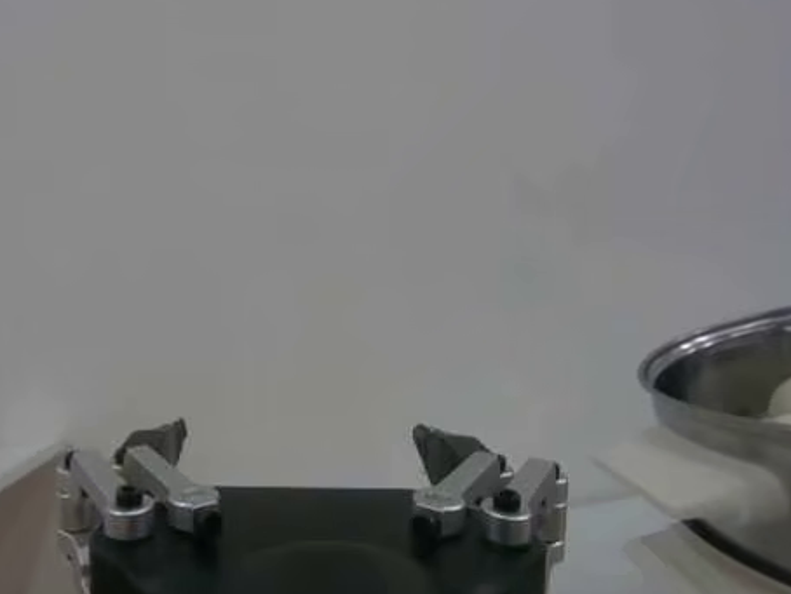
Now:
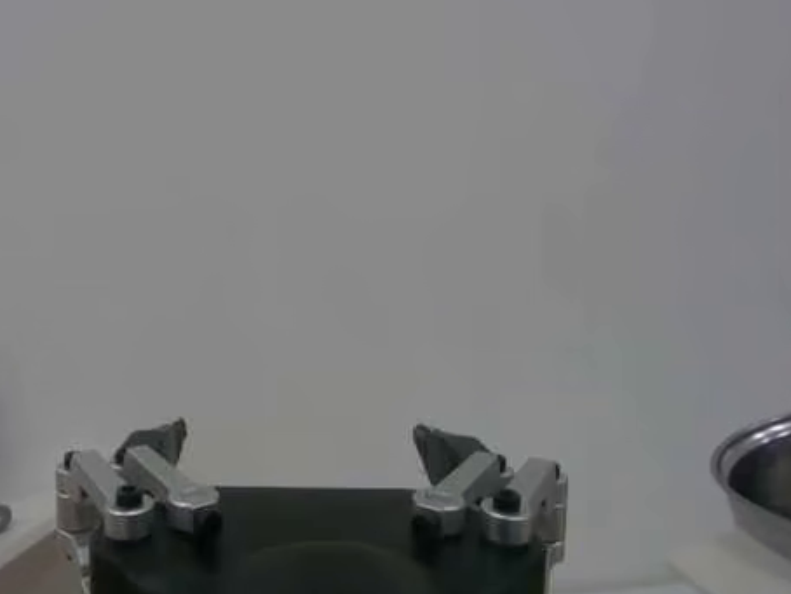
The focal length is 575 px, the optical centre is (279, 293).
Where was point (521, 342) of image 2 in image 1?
[473, 278]
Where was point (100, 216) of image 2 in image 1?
[49, 165]
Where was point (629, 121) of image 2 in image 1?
[576, 54]
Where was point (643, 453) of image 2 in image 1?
[589, 380]
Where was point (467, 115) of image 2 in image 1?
[418, 52]
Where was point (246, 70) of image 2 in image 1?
[194, 8]
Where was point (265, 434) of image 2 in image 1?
[226, 378]
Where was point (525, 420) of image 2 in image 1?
[477, 354]
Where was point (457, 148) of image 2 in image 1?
[408, 86]
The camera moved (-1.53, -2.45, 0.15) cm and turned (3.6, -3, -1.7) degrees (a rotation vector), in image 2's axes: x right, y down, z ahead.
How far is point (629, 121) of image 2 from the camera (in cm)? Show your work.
Same point in image 1: (576, 54)
Lens distortion: small
With the camera's turn undone = (576, 54) rotated by (-3.6, 3, 1.7) degrees = (614, 98)
Parallax in y = 98 - 121 = -23 px
Pixels from centre = 98 - 293 = -195 px
Depth = (focal length · move down - pixels from centre · move ahead) / parallax = (575 · (-2.45) - (-195) · 0.15) / (-23) = (-1408.75 - (-29.25)) / (-23) = -1379.5 / (-23) = 60.0 cm
